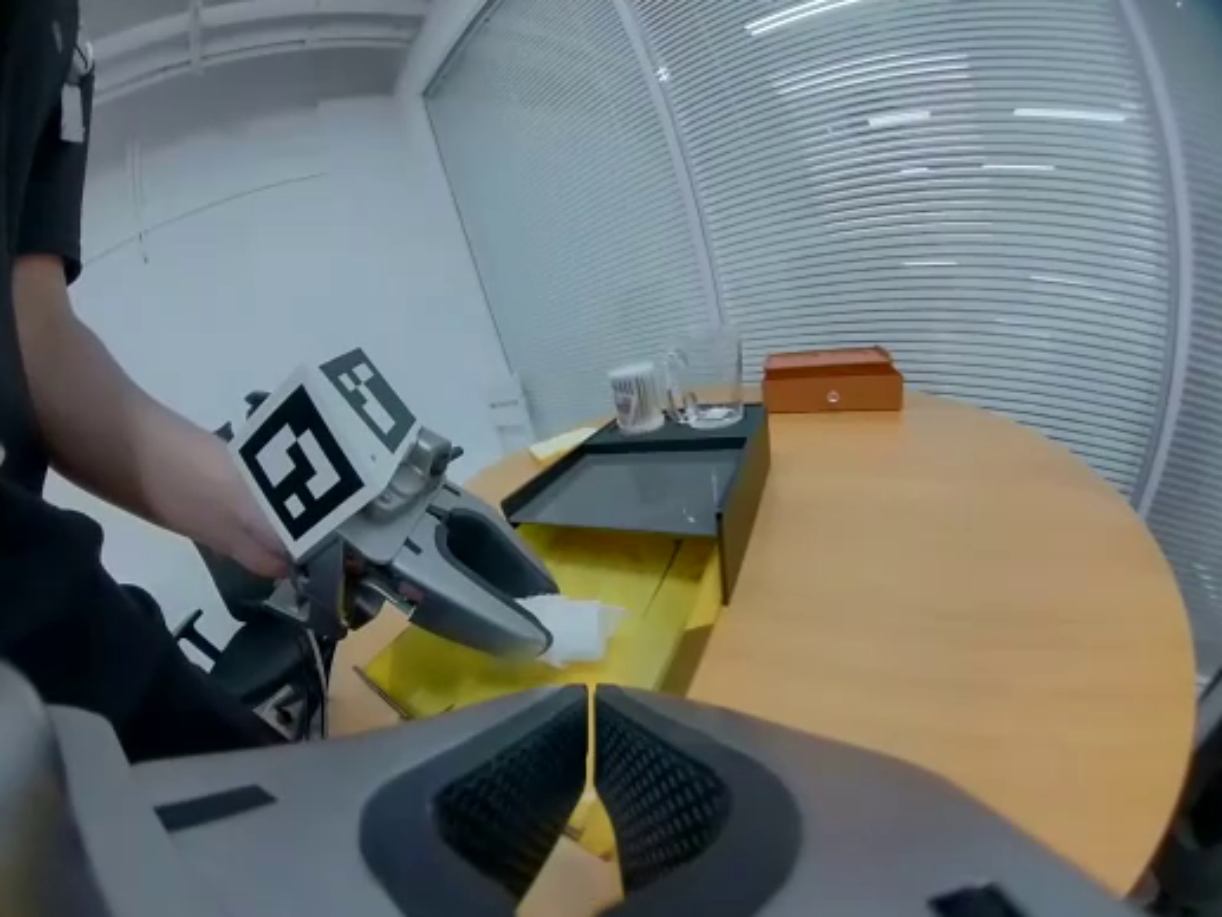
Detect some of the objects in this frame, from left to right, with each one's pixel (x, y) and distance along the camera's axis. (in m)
black tray: [674, 480]; 0.310 m
glass cup: [705, 367]; 0.331 m
brown wooden box: [854, 379]; 0.493 m

